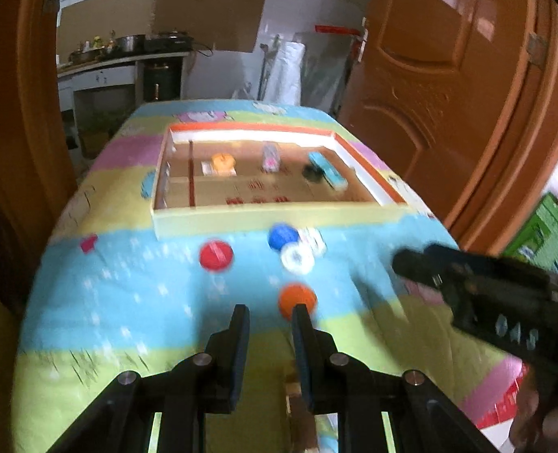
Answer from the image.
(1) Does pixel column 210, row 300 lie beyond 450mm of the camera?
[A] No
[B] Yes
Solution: A
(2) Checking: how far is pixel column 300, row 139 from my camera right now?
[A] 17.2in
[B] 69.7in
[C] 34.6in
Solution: A
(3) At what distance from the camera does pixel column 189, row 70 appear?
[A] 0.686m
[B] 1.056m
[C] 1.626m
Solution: C
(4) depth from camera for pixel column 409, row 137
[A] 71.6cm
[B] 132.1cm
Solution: A
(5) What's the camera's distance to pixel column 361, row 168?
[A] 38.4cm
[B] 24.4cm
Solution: A
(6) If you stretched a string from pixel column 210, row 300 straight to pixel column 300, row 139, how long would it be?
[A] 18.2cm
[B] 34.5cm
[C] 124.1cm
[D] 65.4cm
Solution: B
